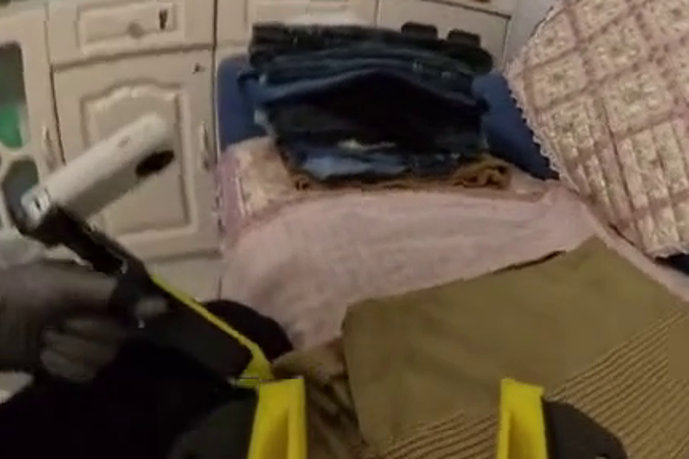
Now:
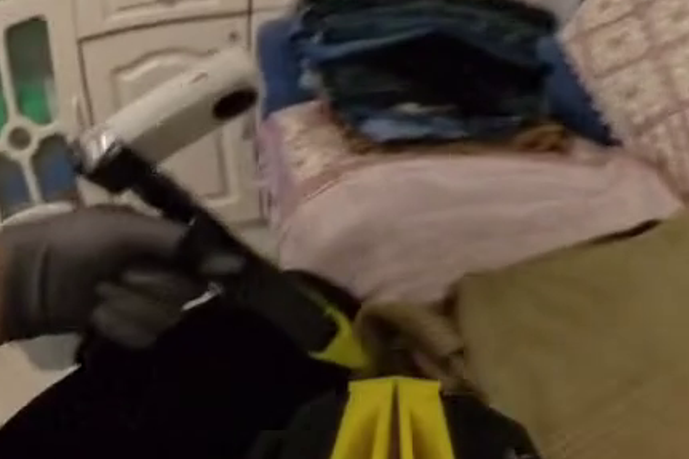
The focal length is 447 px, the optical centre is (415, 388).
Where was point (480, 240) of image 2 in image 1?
[396, 272]
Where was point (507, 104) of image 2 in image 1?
[445, 141]
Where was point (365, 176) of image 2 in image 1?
[303, 211]
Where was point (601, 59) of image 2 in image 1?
[543, 94]
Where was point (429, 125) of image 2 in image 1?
[368, 162]
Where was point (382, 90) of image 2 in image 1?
[325, 128]
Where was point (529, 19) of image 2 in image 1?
[467, 59]
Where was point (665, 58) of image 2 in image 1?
[602, 91]
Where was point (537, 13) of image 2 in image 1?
[478, 52]
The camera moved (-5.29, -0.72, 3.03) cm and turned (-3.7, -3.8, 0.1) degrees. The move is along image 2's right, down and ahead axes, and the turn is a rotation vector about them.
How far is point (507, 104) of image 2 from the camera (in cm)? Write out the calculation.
Same point in image 1: (445, 141)
Lens distortion: too large to triangulate
Depth by eye ≈ 62.9 cm
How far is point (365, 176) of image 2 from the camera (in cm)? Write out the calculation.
Same point in image 1: (303, 211)
Lens distortion: too large to triangulate
Depth by eye ≈ 51.7 cm
